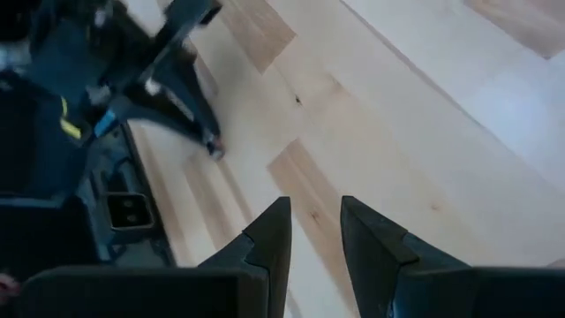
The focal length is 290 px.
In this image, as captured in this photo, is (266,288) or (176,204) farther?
(176,204)

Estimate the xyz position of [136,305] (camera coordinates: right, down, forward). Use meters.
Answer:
(-0.020, 0.019, 0.037)

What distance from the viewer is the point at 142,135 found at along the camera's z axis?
0.354 m

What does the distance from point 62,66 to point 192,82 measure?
0.093 meters

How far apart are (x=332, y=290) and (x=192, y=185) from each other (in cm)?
17.1

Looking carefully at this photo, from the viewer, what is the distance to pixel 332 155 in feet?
0.694

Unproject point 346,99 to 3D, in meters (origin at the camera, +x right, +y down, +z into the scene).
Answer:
(0.045, -0.046, 0.212)

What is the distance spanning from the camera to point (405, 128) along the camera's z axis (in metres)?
0.186

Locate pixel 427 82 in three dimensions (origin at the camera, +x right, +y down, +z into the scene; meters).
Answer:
(0.091, -0.051, 0.182)

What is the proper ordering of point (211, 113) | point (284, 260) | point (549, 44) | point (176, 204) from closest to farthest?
point (284, 260) → point (549, 44) → point (211, 113) → point (176, 204)

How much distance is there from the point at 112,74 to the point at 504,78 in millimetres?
257

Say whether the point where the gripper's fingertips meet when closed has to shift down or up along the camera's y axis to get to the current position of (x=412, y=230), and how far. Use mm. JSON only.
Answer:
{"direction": "down", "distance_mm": 24}

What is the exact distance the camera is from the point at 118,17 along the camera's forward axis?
0.634 feet

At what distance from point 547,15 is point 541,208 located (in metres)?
0.104

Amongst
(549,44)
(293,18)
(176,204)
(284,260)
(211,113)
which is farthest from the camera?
(176,204)

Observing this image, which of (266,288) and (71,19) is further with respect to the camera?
(71,19)

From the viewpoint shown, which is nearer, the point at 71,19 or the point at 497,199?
the point at 497,199

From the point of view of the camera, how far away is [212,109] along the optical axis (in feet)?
0.903

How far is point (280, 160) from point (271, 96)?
5.8cm

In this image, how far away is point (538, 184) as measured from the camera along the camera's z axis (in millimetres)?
146

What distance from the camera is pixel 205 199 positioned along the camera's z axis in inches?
10.94

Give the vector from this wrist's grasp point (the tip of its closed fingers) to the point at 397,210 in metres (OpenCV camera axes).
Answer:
(0.061, 0.013, 0.072)

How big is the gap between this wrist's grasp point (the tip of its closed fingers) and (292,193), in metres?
0.117

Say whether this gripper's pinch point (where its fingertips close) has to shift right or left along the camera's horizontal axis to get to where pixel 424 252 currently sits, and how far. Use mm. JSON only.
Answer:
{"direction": "right", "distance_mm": 20}

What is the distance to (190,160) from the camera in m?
0.298

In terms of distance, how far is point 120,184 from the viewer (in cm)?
32.2

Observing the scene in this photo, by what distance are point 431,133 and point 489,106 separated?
1.31 inches
